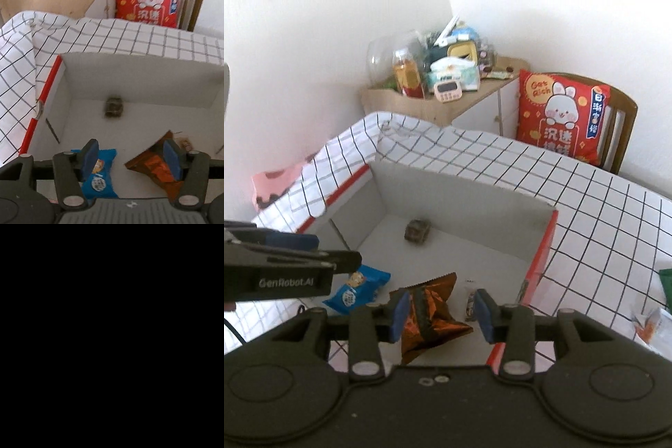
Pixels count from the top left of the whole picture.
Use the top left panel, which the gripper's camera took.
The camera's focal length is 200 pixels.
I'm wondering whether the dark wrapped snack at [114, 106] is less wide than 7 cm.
yes
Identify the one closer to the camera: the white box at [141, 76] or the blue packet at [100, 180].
the blue packet
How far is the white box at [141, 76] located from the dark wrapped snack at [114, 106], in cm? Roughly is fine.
7 cm
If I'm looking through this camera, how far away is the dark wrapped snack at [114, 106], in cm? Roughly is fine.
33 cm
